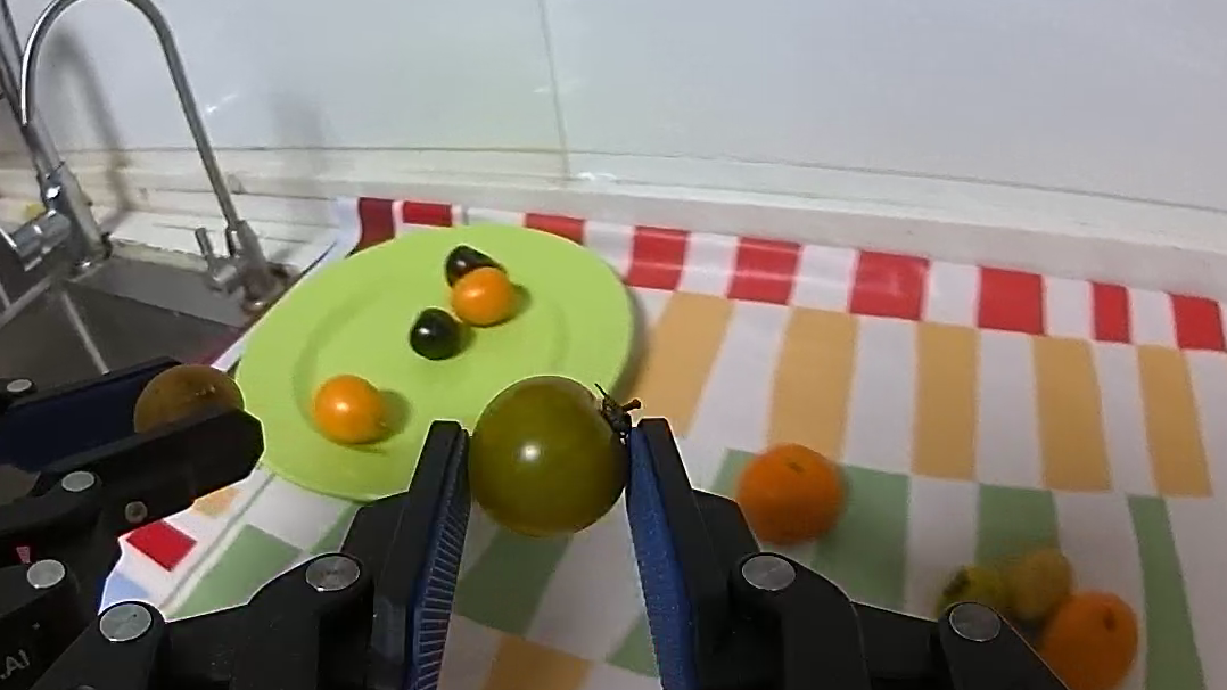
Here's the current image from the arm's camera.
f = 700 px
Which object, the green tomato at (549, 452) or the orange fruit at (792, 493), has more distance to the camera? the orange fruit
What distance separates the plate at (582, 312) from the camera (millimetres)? 379 millimetres
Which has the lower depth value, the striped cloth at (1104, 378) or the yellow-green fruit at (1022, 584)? the yellow-green fruit
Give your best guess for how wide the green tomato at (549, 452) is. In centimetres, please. 3 centimetres
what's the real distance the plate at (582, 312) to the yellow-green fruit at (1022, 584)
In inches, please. 10 inches
